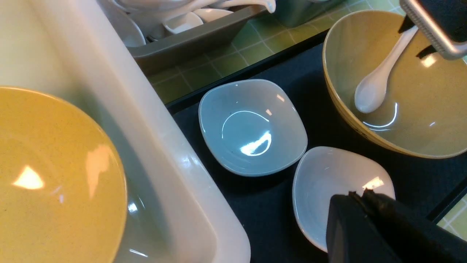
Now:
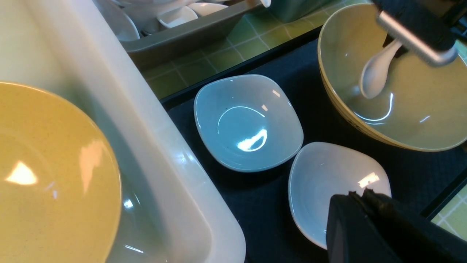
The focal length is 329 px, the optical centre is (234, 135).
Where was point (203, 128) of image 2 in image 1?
[207, 132]
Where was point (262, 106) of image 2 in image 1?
[267, 110]
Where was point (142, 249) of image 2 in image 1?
[146, 253]
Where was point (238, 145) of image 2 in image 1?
[242, 149]
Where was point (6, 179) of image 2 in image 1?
[14, 183]
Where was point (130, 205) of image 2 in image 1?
[135, 209]
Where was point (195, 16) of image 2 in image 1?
[201, 22]
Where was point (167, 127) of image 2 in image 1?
[172, 132]
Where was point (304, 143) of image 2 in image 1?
[308, 147]
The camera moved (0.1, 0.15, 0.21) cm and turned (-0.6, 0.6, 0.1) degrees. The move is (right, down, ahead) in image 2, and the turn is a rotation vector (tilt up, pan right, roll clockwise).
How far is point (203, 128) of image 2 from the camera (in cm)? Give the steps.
Same point in image 1: (207, 132)
Lens distortion: small
Corrected for the turn = (207, 132) rotated by (0.6, -0.6, -0.1) degrees = (204, 129)
Shift in x = 204 − 203 = 1 px, too small to triangulate
Depth by eye ≈ 39.6 cm
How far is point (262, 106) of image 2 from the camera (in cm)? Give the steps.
Same point in image 1: (267, 110)
Lens distortion: small
Corrected for the turn = (267, 110) rotated by (0.6, -0.6, -0.1) degrees = (264, 107)
Shift in x = 264 − 262 = 2 px, too small to triangulate
Depth by eye ≈ 44.2 cm
